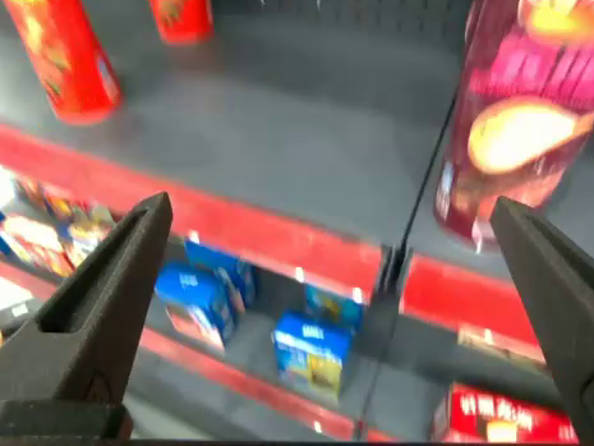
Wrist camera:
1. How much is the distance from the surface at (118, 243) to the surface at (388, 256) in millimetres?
The distance is about 222 mm.
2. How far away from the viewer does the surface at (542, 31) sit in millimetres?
168 mm or so.
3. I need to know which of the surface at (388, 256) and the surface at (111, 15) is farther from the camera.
The surface at (111, 15), by depth.
